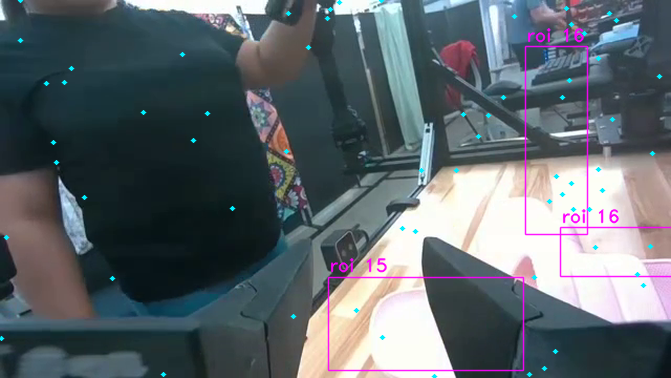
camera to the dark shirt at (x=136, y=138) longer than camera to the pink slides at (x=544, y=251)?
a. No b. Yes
b. Yes
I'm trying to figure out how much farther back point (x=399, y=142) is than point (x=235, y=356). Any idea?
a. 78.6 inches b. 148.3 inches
b. 148.3 inches
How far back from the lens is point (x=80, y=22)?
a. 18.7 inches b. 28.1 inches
a. 18.7 inches
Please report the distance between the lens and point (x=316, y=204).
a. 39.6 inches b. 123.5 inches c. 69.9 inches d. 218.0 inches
b. 123.5 inches
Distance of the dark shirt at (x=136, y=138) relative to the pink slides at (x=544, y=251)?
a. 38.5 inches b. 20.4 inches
b. 20.4 inches
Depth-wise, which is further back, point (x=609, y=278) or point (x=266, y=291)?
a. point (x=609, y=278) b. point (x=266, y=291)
a. point (x=609, y=278)
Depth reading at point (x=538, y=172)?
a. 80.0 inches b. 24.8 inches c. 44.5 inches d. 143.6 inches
b. 24.8 inches
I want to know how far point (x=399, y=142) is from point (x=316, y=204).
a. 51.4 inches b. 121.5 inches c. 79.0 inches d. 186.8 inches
a. 51.4 inches
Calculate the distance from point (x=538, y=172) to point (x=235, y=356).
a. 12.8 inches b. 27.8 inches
b. 27.8 inches
